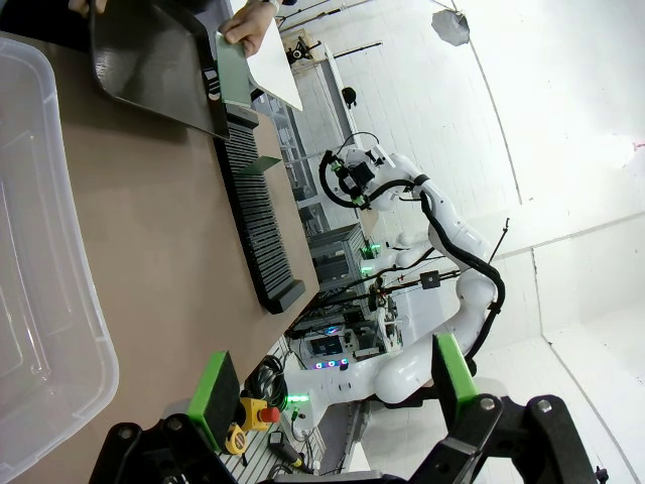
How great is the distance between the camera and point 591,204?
357.2 centimetres

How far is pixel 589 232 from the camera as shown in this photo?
3658 millimetres

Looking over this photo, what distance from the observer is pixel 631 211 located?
3.40 meters

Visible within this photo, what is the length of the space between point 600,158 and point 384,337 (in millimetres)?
3447

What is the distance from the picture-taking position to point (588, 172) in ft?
11.49

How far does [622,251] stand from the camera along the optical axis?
3.56 meters

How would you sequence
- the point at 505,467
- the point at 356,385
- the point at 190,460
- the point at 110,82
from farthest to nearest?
the point at 505,467 > the point at 356,385 > the point at 110,82 > the point at 190,460

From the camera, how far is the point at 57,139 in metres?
0.25

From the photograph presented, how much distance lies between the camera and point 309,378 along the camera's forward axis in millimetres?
1016

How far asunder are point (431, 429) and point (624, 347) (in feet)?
7.97

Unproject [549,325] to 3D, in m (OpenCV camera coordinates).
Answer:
(2.964, 1.016, 4.062)

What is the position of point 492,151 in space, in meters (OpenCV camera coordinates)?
(1.938, -1.094, 3.779)

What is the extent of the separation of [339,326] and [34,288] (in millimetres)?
2715

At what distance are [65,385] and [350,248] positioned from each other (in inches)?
99.37

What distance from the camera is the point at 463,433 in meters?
0.09

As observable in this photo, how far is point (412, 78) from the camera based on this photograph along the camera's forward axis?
379.2 cm

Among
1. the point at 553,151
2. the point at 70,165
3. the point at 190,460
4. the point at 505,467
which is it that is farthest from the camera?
the point at 553,151

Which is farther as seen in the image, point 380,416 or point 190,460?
point 380,416

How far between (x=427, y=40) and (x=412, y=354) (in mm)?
3898

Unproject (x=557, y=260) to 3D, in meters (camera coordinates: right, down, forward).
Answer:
(2.892, 0.163, 3.855)

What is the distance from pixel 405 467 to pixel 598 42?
17.377 ft

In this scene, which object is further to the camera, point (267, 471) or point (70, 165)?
point (267, 471)

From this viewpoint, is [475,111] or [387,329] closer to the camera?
[387,329]
